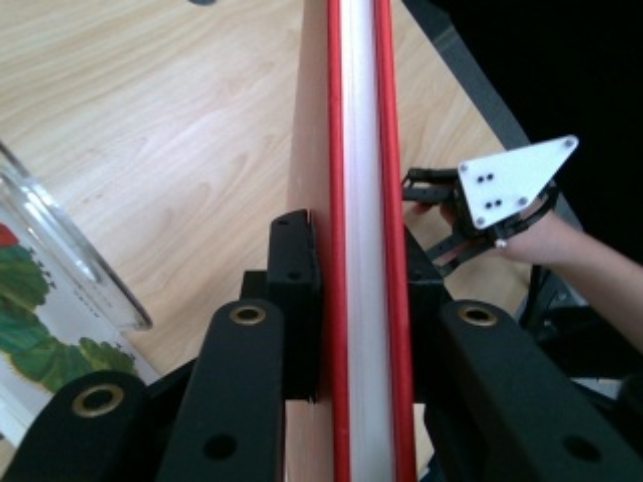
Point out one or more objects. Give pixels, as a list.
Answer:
- clear stand [17, 201]

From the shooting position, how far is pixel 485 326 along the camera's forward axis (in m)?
0.074

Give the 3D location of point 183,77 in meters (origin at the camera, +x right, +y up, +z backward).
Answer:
(-0.128, 0.152, -0.396)

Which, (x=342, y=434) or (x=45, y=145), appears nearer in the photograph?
(x=342, y=434)

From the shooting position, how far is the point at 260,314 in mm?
76

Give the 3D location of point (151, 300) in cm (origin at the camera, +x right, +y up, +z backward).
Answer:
(-13.6, -4.8, -34.1)

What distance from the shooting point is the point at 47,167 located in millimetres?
321

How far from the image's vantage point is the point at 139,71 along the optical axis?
375 mm

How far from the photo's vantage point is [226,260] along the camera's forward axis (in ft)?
1.249

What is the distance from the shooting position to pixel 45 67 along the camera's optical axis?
0.336 m

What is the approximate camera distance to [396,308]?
7.4cm

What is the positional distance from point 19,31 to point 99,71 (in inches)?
2.52

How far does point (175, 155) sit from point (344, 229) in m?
0.335

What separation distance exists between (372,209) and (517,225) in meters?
0.351

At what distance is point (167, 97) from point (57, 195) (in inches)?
5.16

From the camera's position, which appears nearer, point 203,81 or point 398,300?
point 398,300

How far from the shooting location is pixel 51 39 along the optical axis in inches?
13.47

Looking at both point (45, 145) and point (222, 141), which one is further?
point (222, 141)
